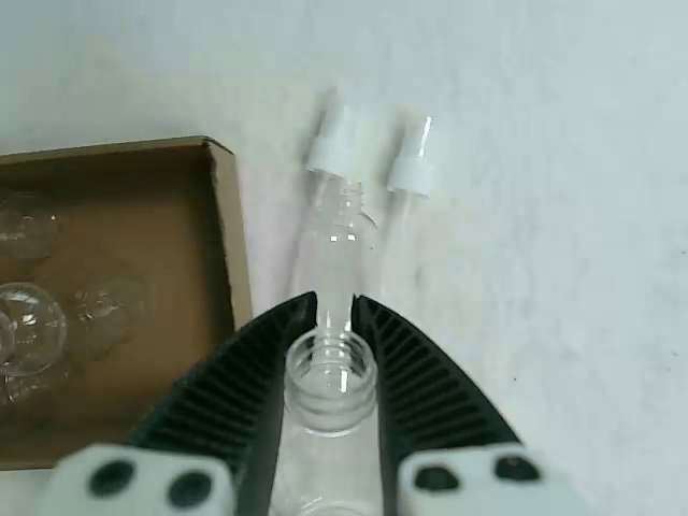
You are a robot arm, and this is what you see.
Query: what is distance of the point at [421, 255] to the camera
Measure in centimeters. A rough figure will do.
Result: Around 30 cm
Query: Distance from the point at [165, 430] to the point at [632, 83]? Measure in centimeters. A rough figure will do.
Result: Around 32 cm
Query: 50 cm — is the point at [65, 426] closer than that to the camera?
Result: Yep
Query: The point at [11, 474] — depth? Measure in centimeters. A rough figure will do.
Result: Around 30 cm
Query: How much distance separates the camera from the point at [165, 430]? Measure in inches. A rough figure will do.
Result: Around 3 in
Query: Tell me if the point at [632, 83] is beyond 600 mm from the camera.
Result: Nope
